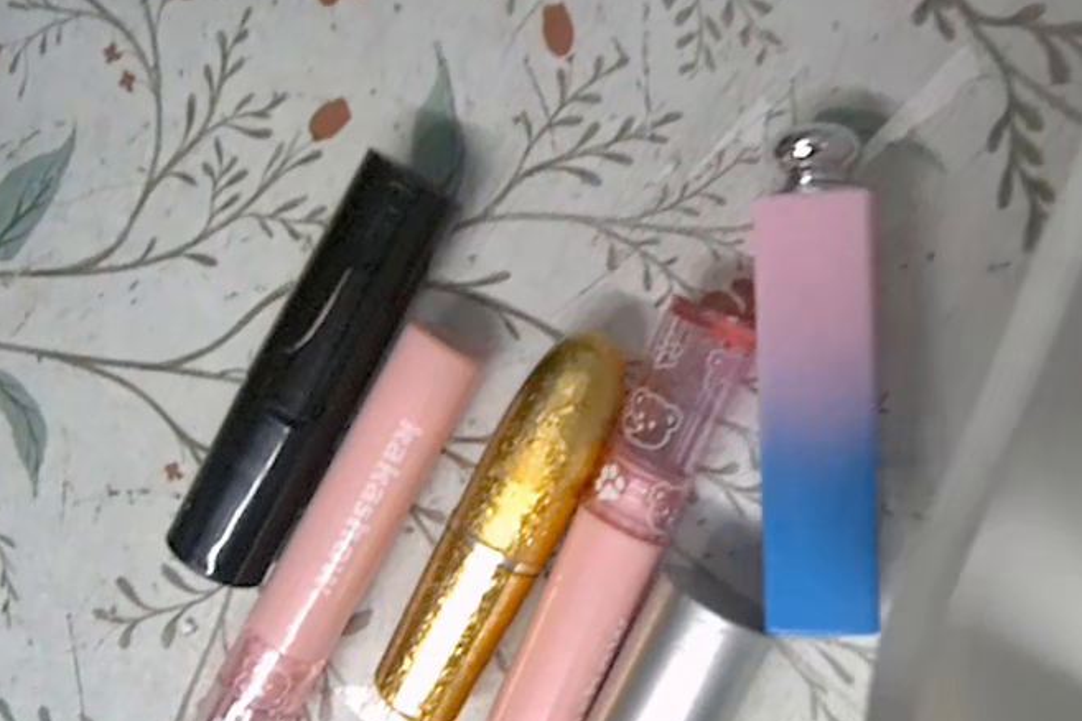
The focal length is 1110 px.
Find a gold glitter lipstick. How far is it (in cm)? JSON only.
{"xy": [537, 465], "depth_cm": 20.7}
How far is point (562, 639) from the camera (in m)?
0.205
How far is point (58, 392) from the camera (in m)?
0.240
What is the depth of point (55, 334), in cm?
24.0
